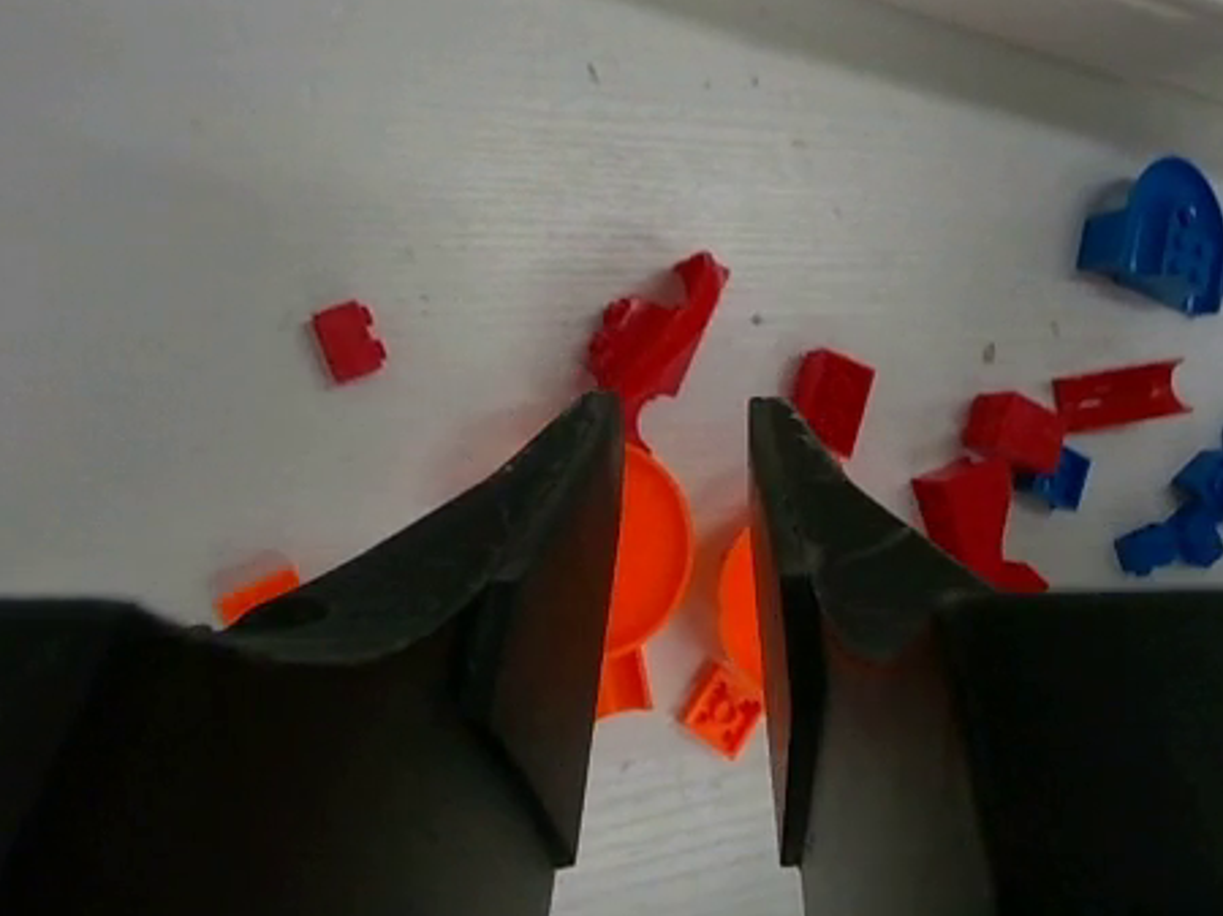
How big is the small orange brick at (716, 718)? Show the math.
Real span ≈ 1.5 cm
Edges: (702, 738), (742, 682)
Span in the image = √((742 - 702)² + (738 - 682)²) = 69 px
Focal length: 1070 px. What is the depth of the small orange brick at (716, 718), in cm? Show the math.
Depth = focal length × real span / span in the image = 1070 × 1.5 / 69 = 23.3 cm
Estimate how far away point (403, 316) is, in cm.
23.5
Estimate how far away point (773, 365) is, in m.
0.269
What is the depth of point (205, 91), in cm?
22.5
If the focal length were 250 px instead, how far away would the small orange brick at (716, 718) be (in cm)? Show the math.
Depth = focal length × real span / span in the image = 250 × 1.5 / 69 = 5.4 cm
